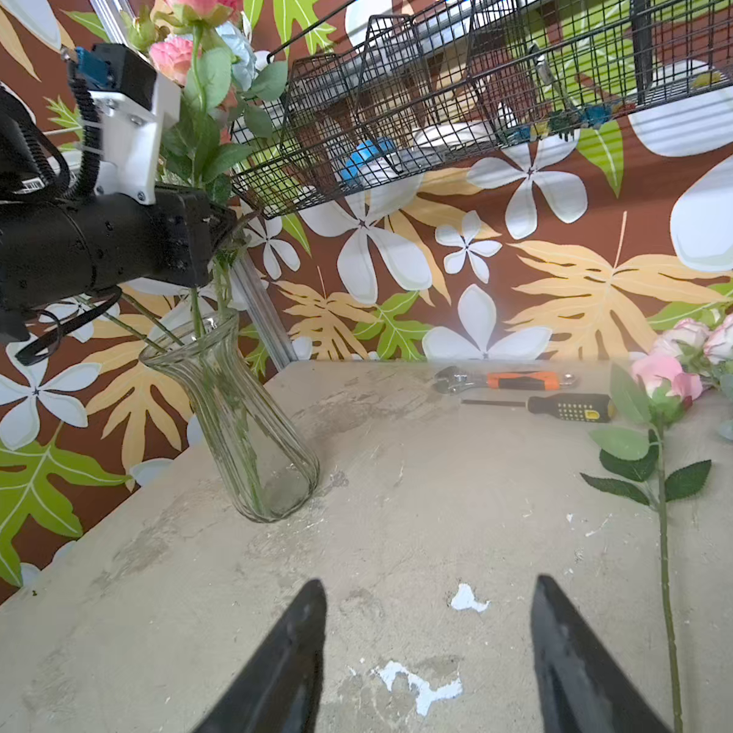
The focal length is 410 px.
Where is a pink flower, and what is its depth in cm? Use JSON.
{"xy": [657, 368], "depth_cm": 40.4}
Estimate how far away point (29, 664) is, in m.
0.416
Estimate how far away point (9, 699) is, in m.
0.389
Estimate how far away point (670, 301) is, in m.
0.491
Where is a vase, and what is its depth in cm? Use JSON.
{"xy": [266, 462], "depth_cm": 45.7}
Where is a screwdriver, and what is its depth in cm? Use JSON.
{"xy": [584, 408], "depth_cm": 43.8}
